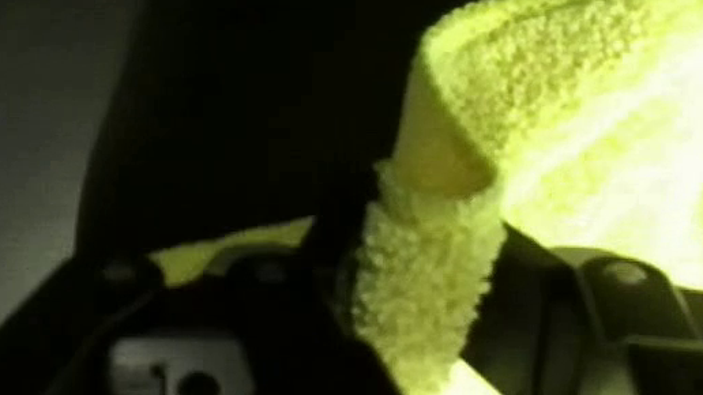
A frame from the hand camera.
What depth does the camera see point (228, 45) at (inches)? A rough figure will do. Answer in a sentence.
Relative to the camera, point (228, 45) sits at a depth of 10 in.

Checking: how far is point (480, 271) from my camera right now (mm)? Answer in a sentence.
Along the camera's viewing axis, point (480, 271) is 135 mm out.

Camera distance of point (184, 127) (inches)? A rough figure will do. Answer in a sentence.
The distance from the camera to point (184, 127) is 10 in.

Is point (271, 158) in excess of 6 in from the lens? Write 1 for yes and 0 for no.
1

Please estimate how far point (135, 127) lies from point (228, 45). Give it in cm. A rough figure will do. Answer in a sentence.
The vector from point (135, 127) to point (228, 45) has a length of 3 cm.

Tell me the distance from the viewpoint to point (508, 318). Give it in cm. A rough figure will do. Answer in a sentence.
The camera is separated from point (508, 318) by 12 cm.

